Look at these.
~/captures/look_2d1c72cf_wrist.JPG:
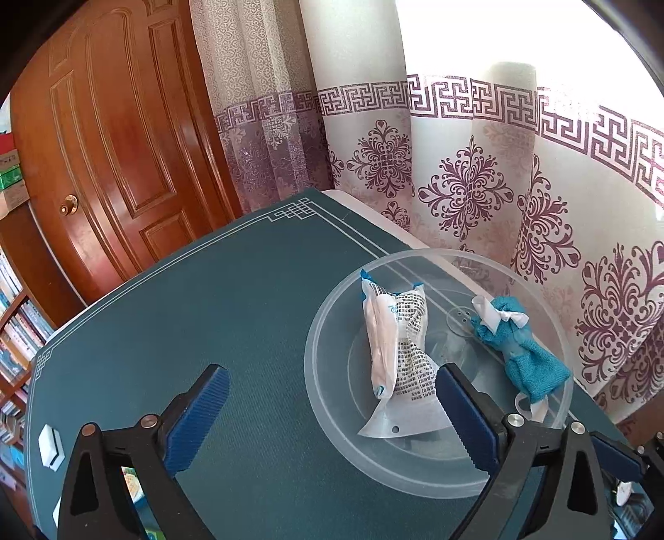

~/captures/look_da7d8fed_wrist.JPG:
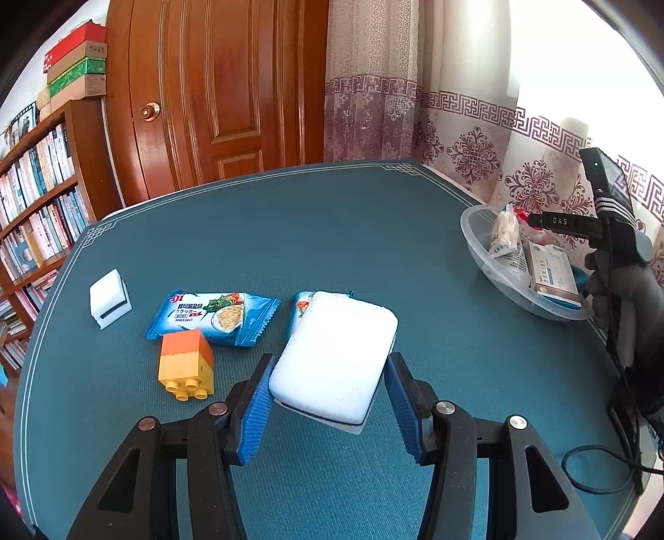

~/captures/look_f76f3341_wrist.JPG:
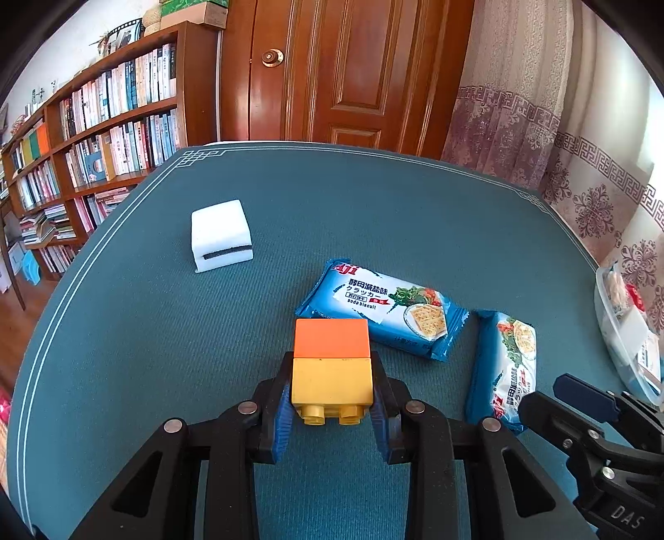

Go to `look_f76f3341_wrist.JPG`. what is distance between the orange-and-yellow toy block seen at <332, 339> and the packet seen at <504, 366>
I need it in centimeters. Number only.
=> 10.8
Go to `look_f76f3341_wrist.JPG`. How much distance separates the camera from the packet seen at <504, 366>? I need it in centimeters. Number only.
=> 12.4
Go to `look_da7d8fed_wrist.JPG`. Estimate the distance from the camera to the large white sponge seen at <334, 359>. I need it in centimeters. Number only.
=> 10.7
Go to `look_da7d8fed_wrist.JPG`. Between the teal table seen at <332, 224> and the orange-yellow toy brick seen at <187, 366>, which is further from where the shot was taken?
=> teal table
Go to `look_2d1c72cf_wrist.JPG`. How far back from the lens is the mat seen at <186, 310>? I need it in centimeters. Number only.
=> 29.1
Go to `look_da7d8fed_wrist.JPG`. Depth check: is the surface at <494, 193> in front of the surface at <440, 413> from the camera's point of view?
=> no
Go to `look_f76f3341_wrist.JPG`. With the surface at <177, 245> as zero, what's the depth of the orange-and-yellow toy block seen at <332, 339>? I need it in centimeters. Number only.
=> -9.0
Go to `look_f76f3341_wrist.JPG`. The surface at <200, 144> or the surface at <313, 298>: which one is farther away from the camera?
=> surface at <200, 144>
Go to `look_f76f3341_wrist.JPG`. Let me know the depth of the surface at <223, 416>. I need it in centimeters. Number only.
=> 7.3
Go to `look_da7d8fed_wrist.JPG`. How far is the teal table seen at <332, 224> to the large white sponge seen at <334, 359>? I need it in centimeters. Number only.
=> 24.2
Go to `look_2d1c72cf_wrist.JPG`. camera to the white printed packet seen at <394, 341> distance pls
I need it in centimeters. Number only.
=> 17.5
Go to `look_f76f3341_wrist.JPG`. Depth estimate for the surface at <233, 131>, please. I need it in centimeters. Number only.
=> 77.0
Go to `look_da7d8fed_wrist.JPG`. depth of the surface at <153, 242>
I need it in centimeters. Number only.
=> 29.1
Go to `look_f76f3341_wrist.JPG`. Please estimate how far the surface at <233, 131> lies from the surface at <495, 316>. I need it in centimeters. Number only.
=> 100.3
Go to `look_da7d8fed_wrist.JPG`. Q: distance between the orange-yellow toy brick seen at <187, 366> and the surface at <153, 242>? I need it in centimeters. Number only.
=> 24.7
